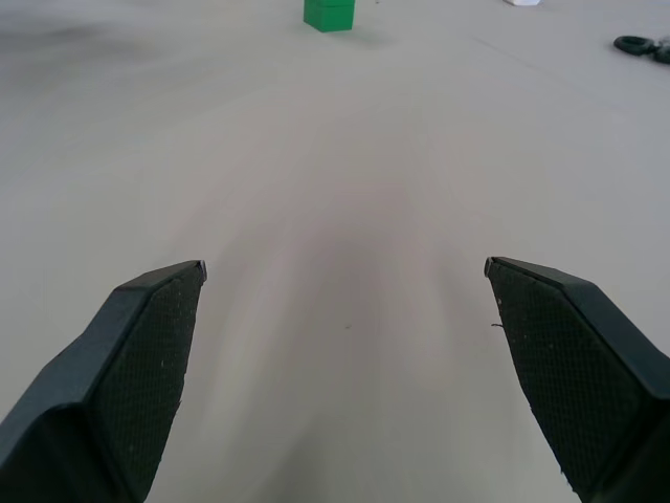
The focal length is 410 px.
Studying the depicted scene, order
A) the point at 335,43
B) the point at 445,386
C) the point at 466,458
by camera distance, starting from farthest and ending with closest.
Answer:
1. the point at 335,43
2. the point at 445,386
3. the point at 466,458

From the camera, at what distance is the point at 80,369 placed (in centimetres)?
5.9

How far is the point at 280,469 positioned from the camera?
104mm

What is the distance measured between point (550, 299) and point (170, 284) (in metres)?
0.073

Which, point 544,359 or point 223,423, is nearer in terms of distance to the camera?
point 544,359

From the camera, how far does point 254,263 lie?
0.156 m

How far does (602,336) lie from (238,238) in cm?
13.0

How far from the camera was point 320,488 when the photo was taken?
0.101 m

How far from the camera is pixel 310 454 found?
0.108 metres

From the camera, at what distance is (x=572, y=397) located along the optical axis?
6.9 cm

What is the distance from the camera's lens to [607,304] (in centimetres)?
7.0

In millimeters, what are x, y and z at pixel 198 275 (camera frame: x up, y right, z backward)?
(-6, -31, -97)

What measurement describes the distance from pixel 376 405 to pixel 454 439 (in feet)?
0.079

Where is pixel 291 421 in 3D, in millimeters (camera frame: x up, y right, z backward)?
(-48, -10, -114)

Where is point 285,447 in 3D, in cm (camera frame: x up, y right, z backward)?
(-5.3, -1.2, -10.8)

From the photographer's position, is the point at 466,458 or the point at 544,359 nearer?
the point at 544,359

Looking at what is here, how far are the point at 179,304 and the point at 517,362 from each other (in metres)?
0.073

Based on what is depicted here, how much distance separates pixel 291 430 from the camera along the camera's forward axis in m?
0.112

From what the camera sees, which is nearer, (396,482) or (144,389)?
(144,389)

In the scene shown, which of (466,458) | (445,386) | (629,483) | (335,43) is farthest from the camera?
(335,43)

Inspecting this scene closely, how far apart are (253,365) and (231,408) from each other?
0.60 inches

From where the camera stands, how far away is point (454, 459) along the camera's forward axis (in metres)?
0.098
